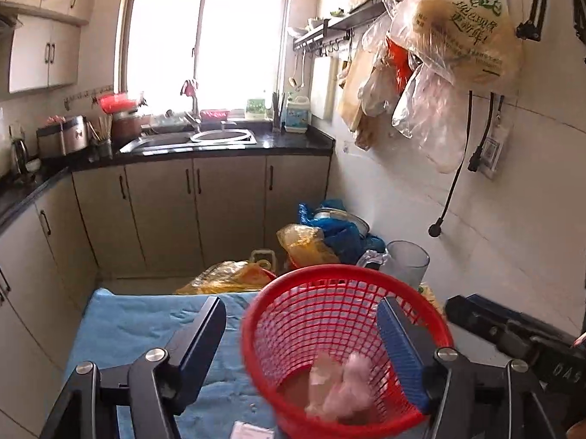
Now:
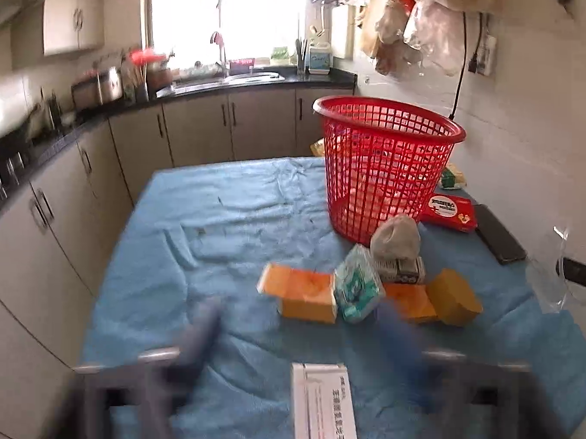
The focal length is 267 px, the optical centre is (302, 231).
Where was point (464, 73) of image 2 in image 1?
[462, 169]
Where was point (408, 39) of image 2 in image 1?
[397, 122]
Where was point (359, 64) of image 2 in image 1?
[338, 129]
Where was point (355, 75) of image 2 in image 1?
[333, 141]
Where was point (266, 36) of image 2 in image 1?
[242, 84]
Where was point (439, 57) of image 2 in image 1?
[433, 148]
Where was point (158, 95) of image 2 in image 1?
[122, 151]
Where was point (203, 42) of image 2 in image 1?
[174, 91]
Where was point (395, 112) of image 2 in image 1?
[366, 287]
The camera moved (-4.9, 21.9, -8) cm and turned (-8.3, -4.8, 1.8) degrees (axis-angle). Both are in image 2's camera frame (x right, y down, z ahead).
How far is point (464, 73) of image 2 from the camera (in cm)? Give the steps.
In image 1: (462, 169)
Lens distortion: too large to triangulate
Depth: about 56.0 cm
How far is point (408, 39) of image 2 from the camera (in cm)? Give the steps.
In image 1: (397, 122)
Lens distortion: too large to triangulate
Depth: about 57.9 cm
